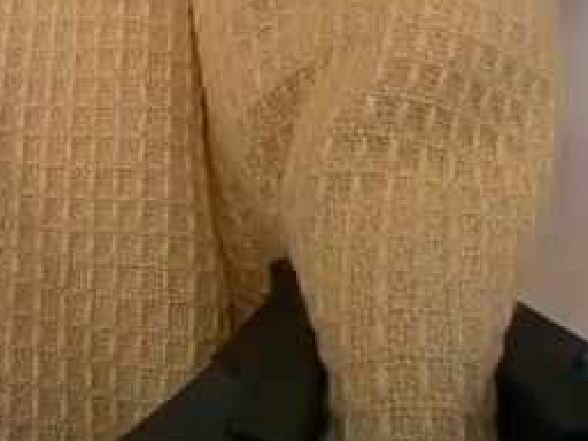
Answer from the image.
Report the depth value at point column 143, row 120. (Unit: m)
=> It's roughly 0.122m from the lens.
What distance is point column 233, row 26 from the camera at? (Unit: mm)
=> Close to 110mm.
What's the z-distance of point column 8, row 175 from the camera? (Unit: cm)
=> It's roughly 11.7cm from the lens.
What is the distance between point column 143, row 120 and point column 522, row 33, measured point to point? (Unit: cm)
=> Somewhere around 6.2cm.
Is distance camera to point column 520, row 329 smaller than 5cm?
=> No
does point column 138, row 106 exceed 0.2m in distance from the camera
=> No
